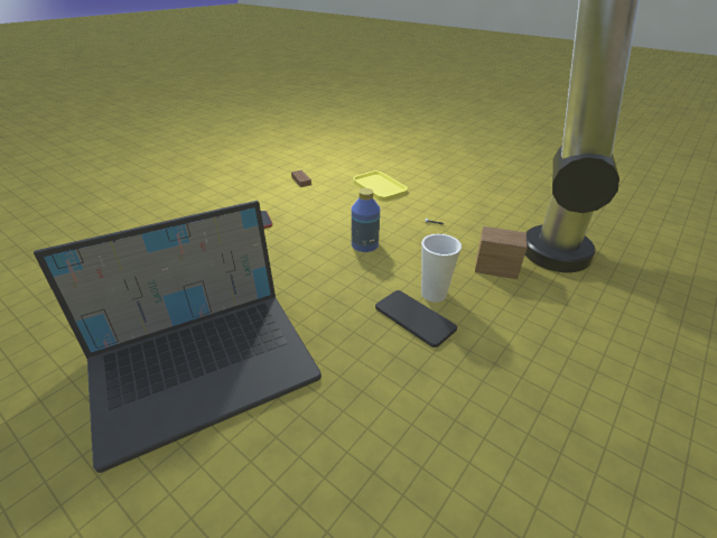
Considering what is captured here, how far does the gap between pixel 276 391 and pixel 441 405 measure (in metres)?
0.241

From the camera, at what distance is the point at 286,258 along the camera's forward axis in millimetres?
903

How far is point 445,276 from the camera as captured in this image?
0.752 metres

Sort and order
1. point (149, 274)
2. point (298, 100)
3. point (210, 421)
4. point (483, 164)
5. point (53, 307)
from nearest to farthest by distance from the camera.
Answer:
point (210, 421), point (149, 274), point (53, 307), point (483, 164), point (298, 100)

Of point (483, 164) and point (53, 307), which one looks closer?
point (53, 307)

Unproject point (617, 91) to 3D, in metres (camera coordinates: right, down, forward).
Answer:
(0.426, -0.292, 0.698)

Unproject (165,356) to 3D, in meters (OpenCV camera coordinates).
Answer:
(-0.302, 0.138, 0.664)

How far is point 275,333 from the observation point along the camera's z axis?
707 mm

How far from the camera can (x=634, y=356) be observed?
69.1cm

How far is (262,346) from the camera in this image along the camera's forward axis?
683 millimetres

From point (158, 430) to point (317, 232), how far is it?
54.6 centimetres

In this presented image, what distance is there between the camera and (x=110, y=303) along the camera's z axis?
2.102 feet

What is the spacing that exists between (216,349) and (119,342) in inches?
6.09

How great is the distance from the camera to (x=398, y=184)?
3.858 feet

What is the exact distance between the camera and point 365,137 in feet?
4.913

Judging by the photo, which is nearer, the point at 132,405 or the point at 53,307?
the point at 132,405

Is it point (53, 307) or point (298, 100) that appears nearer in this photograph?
point (53, 307)

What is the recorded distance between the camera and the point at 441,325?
73.3cm

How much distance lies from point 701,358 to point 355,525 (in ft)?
2.022

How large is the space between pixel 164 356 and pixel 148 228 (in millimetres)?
202

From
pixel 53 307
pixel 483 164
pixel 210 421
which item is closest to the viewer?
pixel 210 421

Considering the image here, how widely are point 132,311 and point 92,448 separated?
8.03 inches

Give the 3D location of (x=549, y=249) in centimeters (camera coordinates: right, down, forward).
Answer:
(39.5, -4.1, 87.7)
